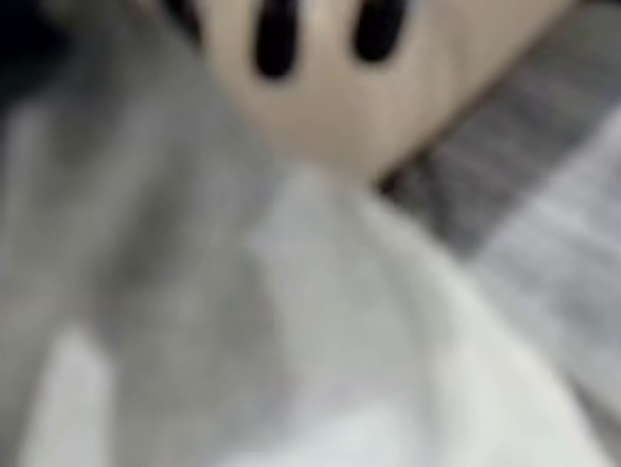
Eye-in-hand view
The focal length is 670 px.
Less than 5.3 centimetres between the lens and the surface at (127, 163)? No
Less than 20 centimetres between the lens and the surface at (180, 433)? Yes
Less than 30 centimetres between the lens and the surface at (343, 375)? Yes
Less than 14 centimetres between the lens and the surface at (337, 438)? Yes
Less than 4 centimetres between the lens and the surface at (202, 234)? No
Less than 5.9 centimetres between the lens and the surface at (180, 399)? No
For the log: distance between the surface at (180, 433) and the surface at (337, 438)? Roughly is fine. Write numbers in words. Two centimetres
